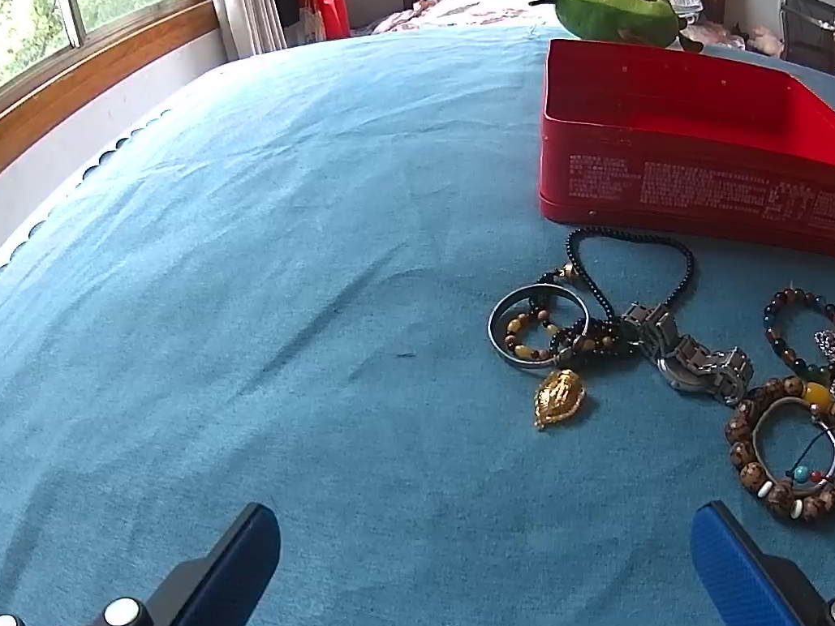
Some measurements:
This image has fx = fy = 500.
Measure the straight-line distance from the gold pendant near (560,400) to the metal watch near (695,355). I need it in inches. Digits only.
2.8
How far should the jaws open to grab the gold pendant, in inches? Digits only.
0.9
